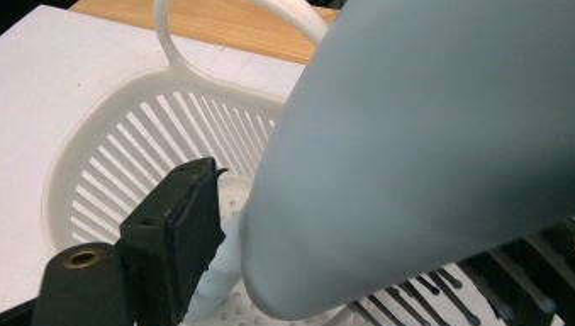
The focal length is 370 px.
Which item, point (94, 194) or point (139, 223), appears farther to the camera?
point (94, 194)

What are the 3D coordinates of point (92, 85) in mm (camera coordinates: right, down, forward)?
(-173, -68, 334)

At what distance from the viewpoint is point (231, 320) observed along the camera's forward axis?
189 millimetres

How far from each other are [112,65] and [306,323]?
0.952ft

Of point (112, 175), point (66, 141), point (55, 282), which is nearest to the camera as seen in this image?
point (55, 282)

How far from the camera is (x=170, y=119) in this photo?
0.608 ft

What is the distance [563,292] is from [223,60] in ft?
0.968

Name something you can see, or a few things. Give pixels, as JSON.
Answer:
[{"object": "pale blue hairbrush", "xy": [468, 133]}, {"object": "pale-blue hairbrush", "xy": [485, 116]}]

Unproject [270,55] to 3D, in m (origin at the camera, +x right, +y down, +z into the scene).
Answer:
(-0.015, -0.097, 0.336)

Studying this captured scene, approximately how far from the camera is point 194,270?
84 mm

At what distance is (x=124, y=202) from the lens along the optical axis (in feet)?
0.596

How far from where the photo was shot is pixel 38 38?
40.0 centimetres

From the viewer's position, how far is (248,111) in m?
0.160

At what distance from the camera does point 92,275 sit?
6.3cm

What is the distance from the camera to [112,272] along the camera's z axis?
0.064m

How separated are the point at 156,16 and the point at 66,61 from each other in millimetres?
281

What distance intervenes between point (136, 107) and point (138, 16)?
0.979 feet

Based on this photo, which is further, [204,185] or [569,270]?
[204,185]
